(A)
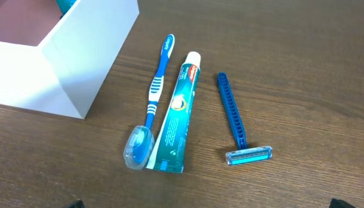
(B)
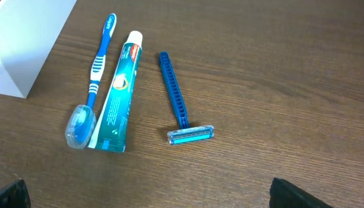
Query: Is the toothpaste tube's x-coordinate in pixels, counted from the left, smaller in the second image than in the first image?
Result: yes
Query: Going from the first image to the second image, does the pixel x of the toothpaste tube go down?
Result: yes
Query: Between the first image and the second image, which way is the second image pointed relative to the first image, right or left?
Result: right
